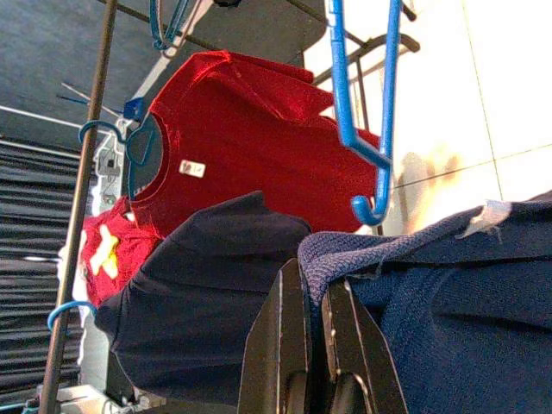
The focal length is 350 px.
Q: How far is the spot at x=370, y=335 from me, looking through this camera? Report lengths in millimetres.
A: 75
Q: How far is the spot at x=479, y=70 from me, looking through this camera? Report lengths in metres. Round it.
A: 0.98
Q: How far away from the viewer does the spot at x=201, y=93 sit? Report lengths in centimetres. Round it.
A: 60
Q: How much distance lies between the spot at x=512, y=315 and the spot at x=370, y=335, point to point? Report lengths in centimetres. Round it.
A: 6
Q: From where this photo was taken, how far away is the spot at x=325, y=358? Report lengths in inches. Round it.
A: 3
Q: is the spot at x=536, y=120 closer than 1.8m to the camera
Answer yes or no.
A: yes
